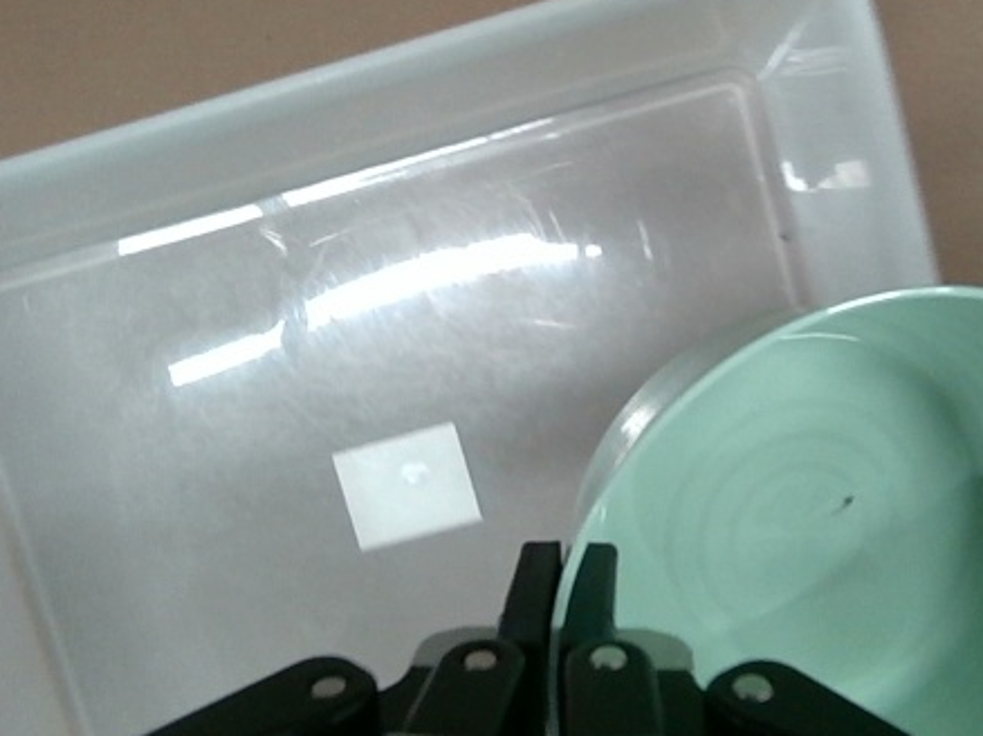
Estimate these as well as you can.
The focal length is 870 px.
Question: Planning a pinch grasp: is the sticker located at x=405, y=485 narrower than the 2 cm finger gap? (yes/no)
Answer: No

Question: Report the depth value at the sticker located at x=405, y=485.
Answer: By my estimate, the sticker located at x=405, y=485 is 30.4 cm from the camera.

